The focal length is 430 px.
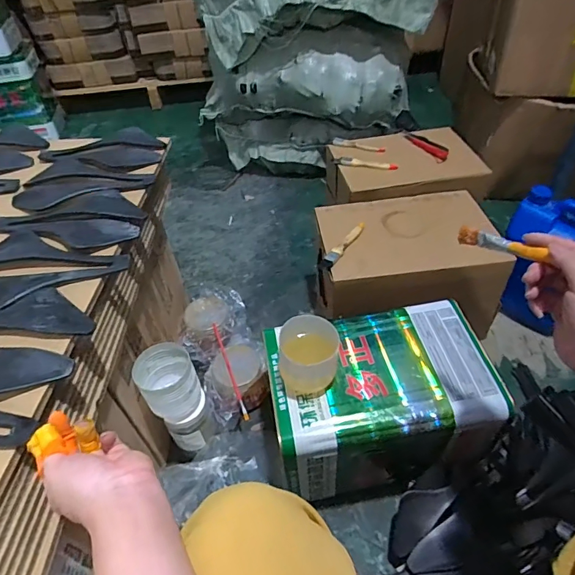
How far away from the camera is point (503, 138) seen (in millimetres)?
1109

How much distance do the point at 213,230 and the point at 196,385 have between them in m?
0.64

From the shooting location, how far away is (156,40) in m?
1.72

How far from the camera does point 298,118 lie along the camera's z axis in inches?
53.47

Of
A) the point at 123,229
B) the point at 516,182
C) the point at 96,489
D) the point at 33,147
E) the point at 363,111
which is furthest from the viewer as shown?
the point at 363,111

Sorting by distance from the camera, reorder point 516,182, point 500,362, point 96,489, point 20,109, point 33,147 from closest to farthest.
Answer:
point 96,489, point 33,147, point 500,362, point 516,182, point 20,109

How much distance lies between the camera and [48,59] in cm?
170.4

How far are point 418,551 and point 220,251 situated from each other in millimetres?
838

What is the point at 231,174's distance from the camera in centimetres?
149.3

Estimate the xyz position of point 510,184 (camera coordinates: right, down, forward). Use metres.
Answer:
(0.590, -0.273, 1.127)

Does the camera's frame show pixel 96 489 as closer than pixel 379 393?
Yes

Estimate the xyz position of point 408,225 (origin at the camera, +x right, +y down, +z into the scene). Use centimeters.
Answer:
(25.1, -12.9, 88.6)

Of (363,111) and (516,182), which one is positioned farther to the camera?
(363,111)

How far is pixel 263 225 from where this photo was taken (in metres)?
1.29

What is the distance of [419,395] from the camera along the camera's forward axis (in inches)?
24.63

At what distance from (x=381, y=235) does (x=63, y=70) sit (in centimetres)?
159.4

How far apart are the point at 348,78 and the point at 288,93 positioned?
0.17m

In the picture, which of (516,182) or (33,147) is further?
(516,182)

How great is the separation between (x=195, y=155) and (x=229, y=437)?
42.42 inches

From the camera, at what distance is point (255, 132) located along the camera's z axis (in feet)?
4.68

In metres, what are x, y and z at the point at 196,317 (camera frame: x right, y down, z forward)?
(-0.202, 0.066, 0.945)

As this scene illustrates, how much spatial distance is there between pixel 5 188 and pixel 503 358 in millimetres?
1039

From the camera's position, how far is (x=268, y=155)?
140.4 centimetres
